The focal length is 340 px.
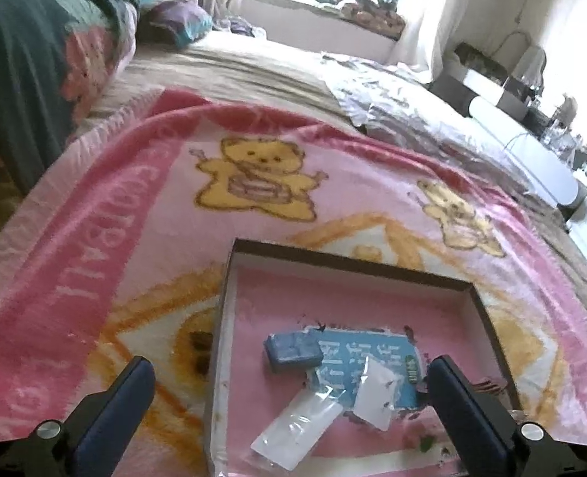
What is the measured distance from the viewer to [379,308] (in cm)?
35.3

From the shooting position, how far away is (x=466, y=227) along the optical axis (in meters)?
0.57

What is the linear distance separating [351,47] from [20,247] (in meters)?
2.79

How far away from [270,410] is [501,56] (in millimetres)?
3316

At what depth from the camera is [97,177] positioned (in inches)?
14.94

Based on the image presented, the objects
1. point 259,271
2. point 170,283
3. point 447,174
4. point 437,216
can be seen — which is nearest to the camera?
point 170,283

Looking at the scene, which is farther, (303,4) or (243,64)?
(303,4)

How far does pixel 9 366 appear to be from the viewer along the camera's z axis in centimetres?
19.0

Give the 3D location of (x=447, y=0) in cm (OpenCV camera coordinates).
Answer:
(118.6, -187.9, 192.3)

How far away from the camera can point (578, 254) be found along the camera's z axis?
742mm

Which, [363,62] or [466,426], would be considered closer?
[466,426]

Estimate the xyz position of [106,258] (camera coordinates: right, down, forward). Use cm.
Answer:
(-19.0, 1.7, 30.4)

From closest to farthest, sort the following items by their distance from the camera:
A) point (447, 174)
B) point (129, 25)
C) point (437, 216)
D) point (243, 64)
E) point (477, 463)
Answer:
point (477, 463) → point (129, 25) → point (437, 216) → point (447, 174) → point (243, 64)

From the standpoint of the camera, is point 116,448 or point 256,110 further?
point 256,110

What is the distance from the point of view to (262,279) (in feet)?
1.10

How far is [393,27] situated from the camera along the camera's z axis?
7.585ft

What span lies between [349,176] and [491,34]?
2877 millimetres

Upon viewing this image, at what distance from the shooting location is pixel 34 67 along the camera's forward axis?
0.24 meters

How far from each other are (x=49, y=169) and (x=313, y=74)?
971mm

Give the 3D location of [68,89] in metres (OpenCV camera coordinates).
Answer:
(-0.273, -0.191, 0.317)

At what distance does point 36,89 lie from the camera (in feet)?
0.85

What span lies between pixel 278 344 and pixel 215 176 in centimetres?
27.5

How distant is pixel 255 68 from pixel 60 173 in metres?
0.78
